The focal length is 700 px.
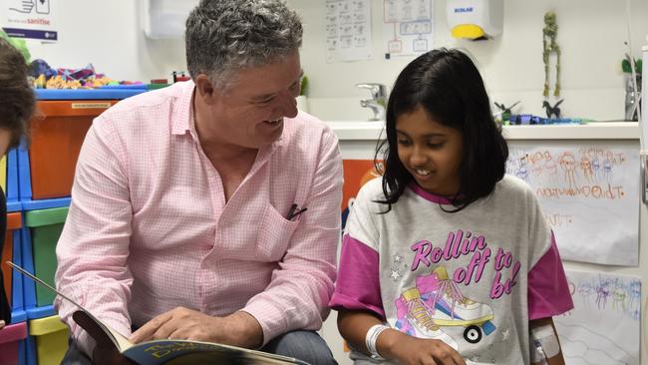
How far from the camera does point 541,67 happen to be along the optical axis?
6.98ft

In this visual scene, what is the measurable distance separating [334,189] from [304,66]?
4.44 ft

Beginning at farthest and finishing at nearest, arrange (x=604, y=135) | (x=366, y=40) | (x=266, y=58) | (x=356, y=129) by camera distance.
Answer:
(x=366, y=40) > (x=356, y=129) > (x=604, y=135) > (x=266, y=58)

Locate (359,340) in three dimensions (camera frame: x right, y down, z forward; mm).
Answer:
(59, 265, 1177)

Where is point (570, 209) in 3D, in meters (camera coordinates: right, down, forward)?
(0.64, 0.07, 1.83)

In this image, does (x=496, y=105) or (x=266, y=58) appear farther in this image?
(x=496, y=105)

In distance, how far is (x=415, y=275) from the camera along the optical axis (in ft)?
3.91

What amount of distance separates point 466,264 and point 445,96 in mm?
284

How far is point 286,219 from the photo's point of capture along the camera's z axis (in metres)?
1.29

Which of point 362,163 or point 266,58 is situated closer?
point 266,58

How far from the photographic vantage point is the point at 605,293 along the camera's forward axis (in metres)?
1.79

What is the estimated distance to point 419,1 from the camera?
2330 millimetres

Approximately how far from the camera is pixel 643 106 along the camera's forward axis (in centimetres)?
165

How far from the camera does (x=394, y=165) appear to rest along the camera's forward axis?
1249 millimetres

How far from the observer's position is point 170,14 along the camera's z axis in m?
2.48

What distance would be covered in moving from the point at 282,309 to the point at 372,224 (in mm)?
213

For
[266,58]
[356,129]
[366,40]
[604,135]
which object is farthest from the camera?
[366,40]

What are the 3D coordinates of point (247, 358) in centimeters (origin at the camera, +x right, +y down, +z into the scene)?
(-10, 24, 95)

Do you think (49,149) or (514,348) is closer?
(514,348)

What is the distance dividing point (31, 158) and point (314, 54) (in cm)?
116

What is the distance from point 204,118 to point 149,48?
4.67 ft

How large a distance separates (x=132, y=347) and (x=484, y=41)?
65.1 inches

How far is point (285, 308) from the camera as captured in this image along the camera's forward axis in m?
1.19
